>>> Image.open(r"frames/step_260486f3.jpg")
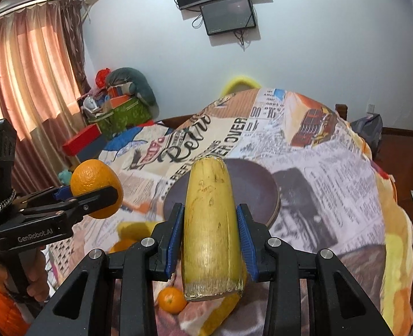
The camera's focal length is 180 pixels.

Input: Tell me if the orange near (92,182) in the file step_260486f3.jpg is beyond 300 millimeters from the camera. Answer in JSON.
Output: {"estimate": false}
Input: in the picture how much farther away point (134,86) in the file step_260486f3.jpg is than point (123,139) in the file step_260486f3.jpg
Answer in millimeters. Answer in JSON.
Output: {"estimate_mm": 451}
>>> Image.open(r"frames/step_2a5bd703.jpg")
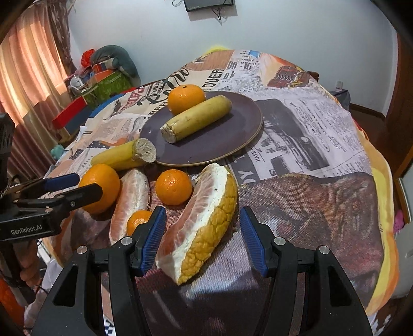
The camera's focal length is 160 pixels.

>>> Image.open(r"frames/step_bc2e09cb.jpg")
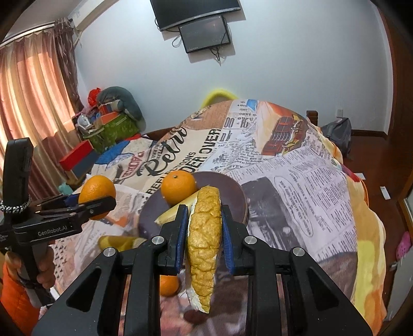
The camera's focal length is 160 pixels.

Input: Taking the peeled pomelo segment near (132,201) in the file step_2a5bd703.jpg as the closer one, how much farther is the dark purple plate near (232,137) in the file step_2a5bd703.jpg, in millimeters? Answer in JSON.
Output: {"estimate_mm": 56}
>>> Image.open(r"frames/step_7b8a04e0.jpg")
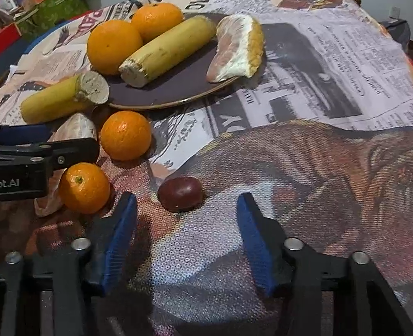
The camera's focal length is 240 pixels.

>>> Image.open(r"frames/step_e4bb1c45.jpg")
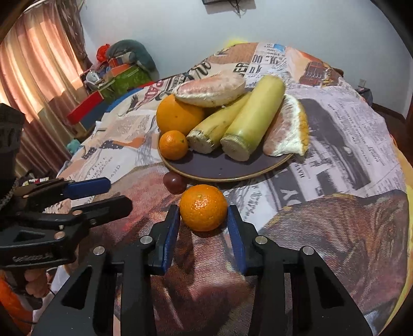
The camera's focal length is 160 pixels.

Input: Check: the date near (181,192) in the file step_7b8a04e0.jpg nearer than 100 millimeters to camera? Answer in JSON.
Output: {"estimate": false}
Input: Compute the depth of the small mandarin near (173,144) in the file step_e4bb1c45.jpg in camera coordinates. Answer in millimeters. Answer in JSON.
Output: {"estimate_mm": 165}
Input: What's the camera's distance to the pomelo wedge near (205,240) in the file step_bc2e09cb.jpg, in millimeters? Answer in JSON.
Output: {"estimate_mm": 86}
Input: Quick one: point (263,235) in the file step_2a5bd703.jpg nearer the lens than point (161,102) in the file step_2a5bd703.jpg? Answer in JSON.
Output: {"estimate": true}
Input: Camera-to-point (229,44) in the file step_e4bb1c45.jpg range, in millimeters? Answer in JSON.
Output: {"estimate_mm": 1050}
